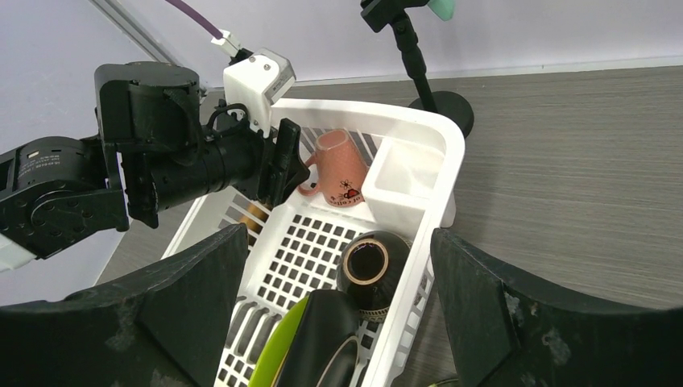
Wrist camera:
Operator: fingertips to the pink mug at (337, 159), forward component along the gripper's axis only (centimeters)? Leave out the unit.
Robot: 22.9
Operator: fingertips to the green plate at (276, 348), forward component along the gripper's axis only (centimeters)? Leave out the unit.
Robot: 1.3
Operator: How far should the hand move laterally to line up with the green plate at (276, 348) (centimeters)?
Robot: 6.0 left
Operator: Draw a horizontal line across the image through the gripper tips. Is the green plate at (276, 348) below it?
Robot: yes
